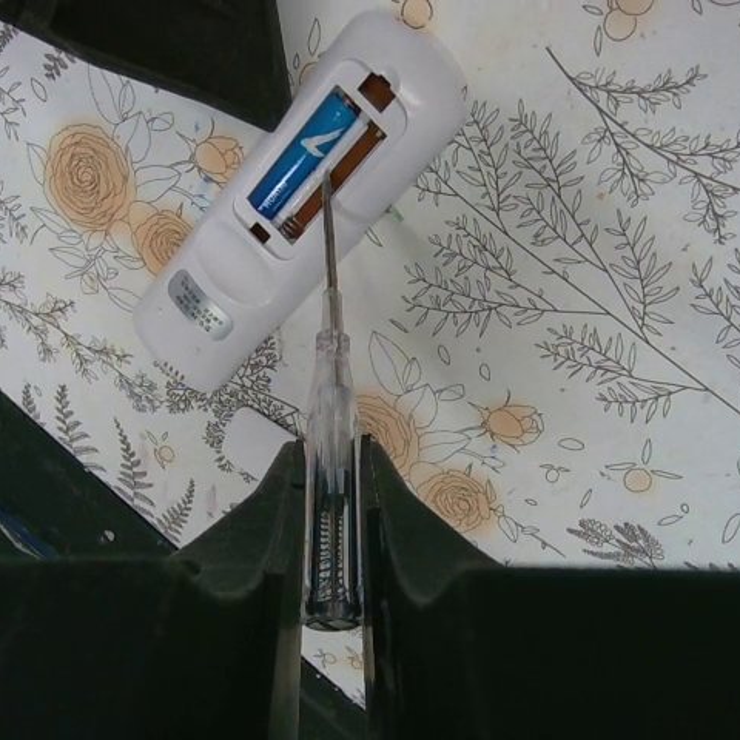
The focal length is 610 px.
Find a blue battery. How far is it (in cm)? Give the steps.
Location: (336, 114)
Opposite edges: (256, 209), (348, 101)
Size in pixels = √((348 − 256)² + (209 − 101)²) = 142 px
Physical size ≈ 4.3 cm
Distance = focal length × physical size / size in pixels = 610 × 4.3 / 142 = 18.5 cm
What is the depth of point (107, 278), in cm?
24.3
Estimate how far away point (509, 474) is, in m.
0.222
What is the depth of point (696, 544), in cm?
21.1
